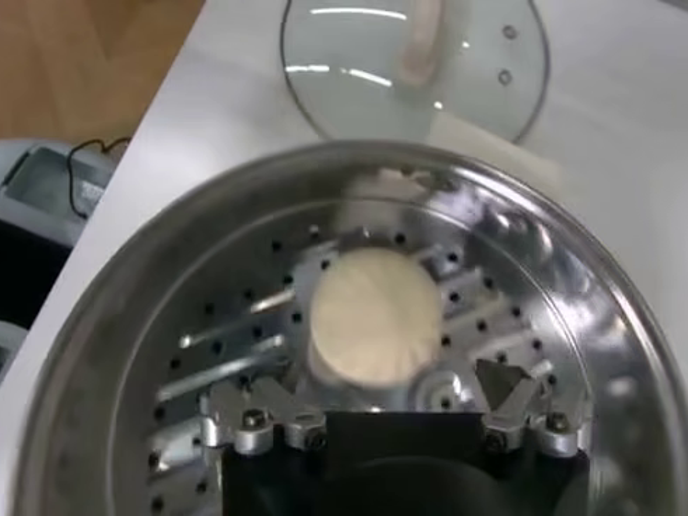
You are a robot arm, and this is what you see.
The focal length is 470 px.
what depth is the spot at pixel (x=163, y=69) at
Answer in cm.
123.1 centimetres
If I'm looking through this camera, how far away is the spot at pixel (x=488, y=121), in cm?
47.4 centimetres
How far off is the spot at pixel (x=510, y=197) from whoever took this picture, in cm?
23.1 centimetres
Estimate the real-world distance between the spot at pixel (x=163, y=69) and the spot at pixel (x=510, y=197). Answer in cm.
123.0 centimetres
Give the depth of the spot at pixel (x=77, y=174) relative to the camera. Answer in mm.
1010 millimetres
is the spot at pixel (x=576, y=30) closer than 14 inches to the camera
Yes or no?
no
